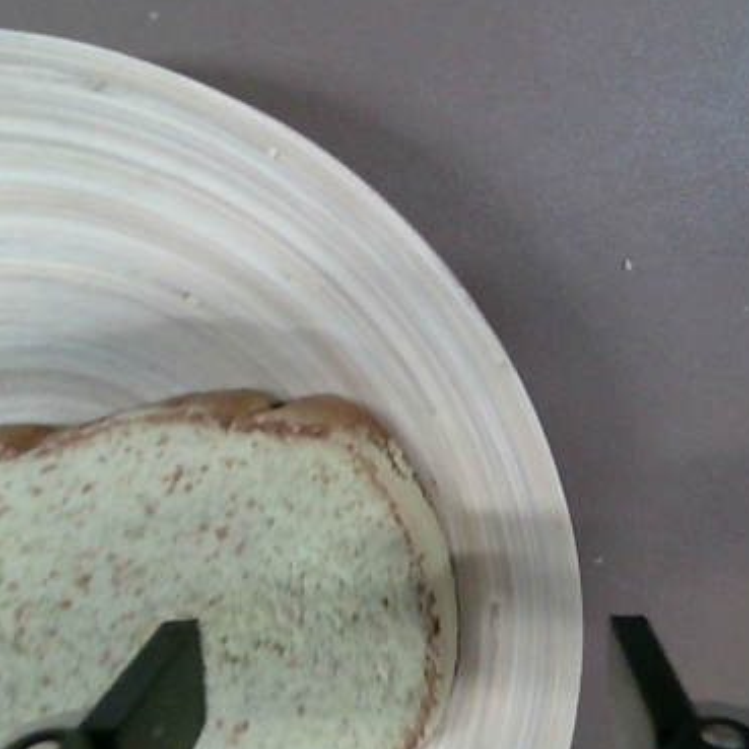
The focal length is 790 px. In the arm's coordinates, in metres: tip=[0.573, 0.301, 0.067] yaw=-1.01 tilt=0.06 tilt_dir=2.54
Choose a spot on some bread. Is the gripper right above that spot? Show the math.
Bread: pixel (238, 512)
Where the gripper would land: (419, 576)
Offset right in the image ≈ -0.044 m
Offset up in the image ≈ 0.016 m
Image right, in the arm's axes = (cos(yaw), sin(yaw)) = (cos(-1.01), sin(-1.01)) = (0.532, -0.847)
Image up, in the arm's axes = (-sin(yaw), cos(yaw)) = (0.847, 0.532)
Move = offset right × image right + offset up × image up = -0.044 × (0.532, -0.847) + 0.016 × (0.847, 0.532) = (-0.010, 0.046) m
Goal = tip + move = (0.573, 0.301) + (-0.010, 0.046) = (0.563, 0.347) m
Distance to move = √((-0.010)² + 0.046²) = 0.047 m
Lined up (within 0.02 m)? 0.047 ≥ 0.02, so no
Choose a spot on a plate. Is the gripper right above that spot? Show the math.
Plate: pixel (57, 234)
Where the gripper would land: (419, 576)
Offset right in the image ≈ -0.087 m
Offset up in the image ≈ 0.085 m
Image right, in the arm's axes = (cos(yaw), sin(yaw)) = (cos(-1.01), sin(-1.01)) = (0.532, -0.847)
Image up, in the arm's axes = (-sin(yaw), cos(yaw)) = (0.847, 0.532)
Move = offset right × image right + offset up × image up = -0.087 × (0.532, -0.847) + 0.085 × (0.847, 0.532) = (0.026, 0.119) m
Goal = tip + move = (0.573, 0.301) + (0.026, 0.119) = (0.599, 0.420) m
Distance to move = √(0.026² + 0.119²) = 0.122 m
Lined up (within 0.02 m)? 0.122 ≥ 0.02, so no
